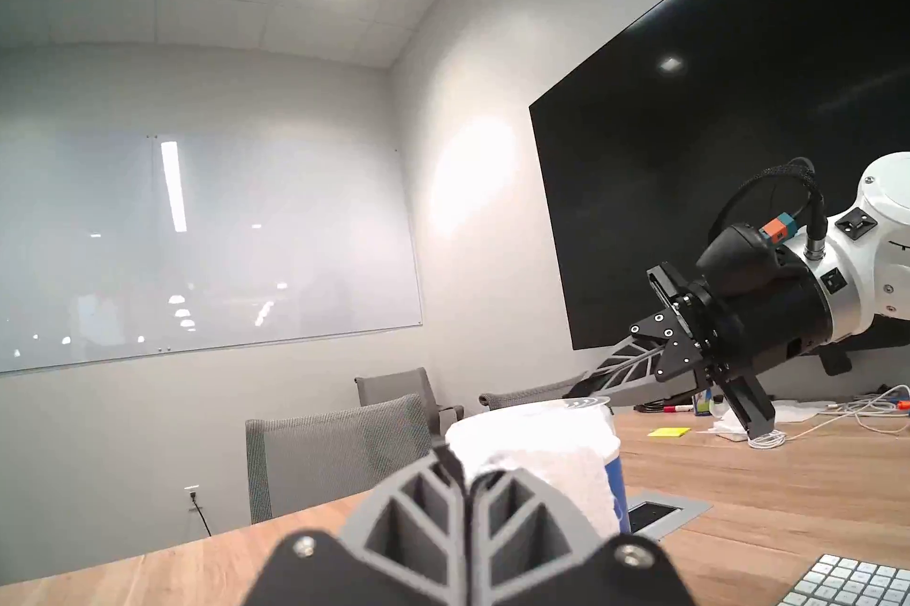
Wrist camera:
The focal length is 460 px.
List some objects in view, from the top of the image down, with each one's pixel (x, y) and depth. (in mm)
gray mesh chair: [372, 390]; 2717 mm
white and blue container: [559, 425]; 251 mm
gray mesh chair: [298, 464]; 1105 mm

